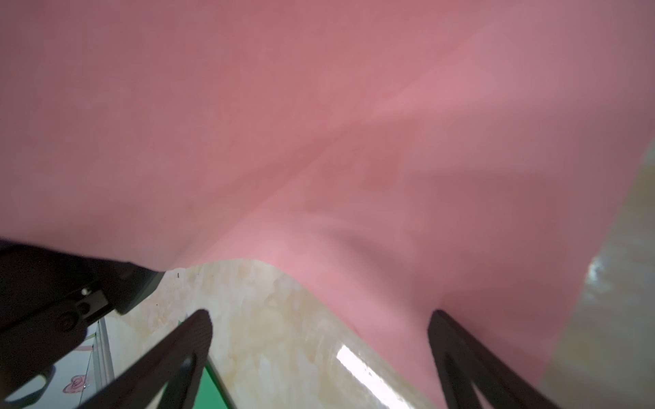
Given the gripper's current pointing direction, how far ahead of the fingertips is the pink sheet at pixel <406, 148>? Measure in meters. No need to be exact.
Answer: around 0.05 meters
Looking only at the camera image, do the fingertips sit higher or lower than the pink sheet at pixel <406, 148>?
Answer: lower
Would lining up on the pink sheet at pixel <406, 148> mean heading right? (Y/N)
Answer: Y
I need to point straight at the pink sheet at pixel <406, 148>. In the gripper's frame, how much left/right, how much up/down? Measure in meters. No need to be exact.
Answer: right by 0.04 meters, up by 0.06 meters
